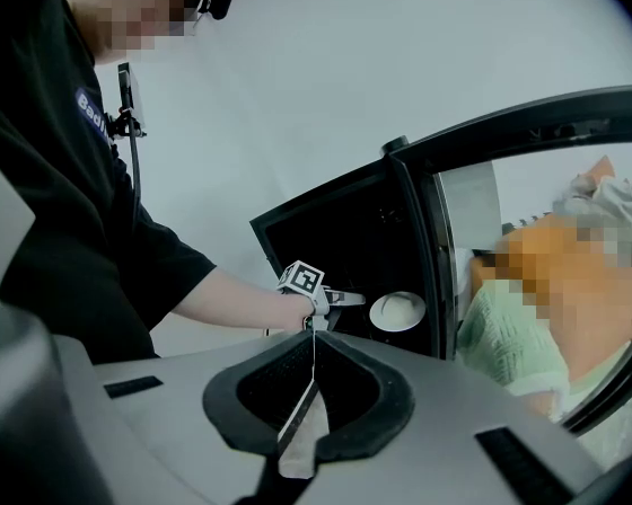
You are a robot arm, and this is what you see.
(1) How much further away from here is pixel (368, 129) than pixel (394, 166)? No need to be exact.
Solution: ~43 cm
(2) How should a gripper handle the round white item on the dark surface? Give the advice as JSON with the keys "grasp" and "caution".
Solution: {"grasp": "take hold of it gently by the rim", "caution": "keep it level and avoid squeezing hard in case it is fragile"}
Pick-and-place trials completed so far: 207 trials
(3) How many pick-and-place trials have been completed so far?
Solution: So far, 207 trials have been completed.
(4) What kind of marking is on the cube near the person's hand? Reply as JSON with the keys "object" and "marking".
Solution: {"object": "cube near the hand", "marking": "black and white square code pattern"}
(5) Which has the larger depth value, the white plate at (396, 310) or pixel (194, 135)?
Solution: pixel (194, 135)
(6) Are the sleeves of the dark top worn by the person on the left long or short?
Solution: The sleeves are short, leaving the forearm bare.
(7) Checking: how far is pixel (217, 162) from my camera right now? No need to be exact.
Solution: ~71 cm
